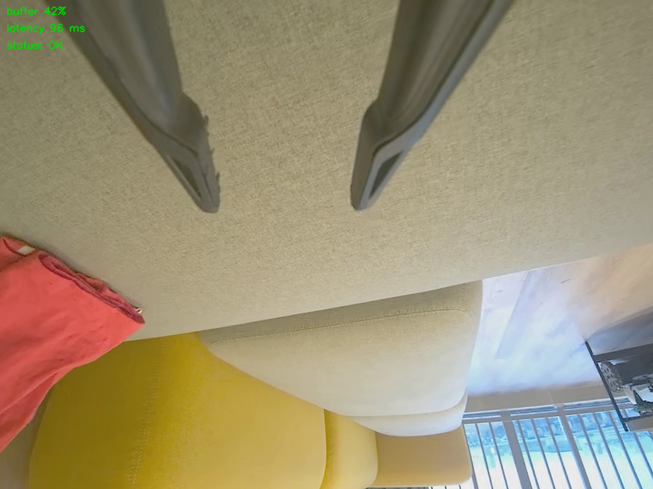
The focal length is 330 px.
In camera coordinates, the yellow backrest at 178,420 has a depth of 24.8 inches.
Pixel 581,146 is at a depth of 8.8 inches.
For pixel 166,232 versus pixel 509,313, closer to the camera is pixel 166,232.
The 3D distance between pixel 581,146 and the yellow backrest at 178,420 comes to 28.9 inches.
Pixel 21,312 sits 10.4 inches from the camera.
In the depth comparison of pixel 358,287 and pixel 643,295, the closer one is pixel 358,287.
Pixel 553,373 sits 105.5 inches from the camera.
